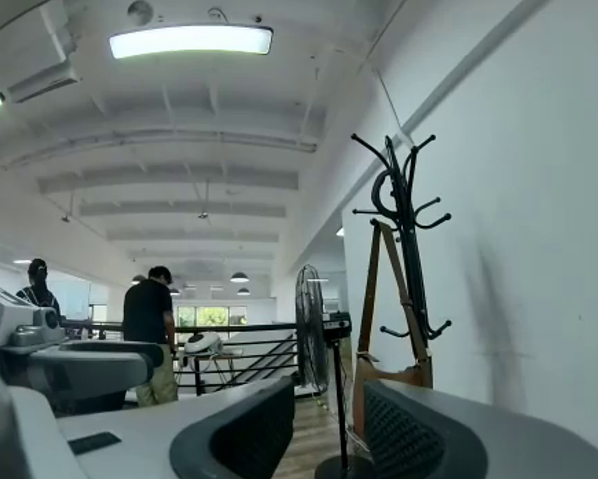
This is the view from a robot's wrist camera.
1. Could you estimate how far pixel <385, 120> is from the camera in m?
1.35 m
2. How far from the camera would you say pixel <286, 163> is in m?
3.74 m
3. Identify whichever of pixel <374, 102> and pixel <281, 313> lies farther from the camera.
pixel <281, 313>
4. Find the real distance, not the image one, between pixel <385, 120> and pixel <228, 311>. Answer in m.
4.81 m
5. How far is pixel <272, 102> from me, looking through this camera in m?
2.55 m
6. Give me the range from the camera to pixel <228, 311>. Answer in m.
4.70 m
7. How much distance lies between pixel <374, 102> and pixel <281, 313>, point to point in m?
3.93 m
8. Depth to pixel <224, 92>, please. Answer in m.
2.35 m
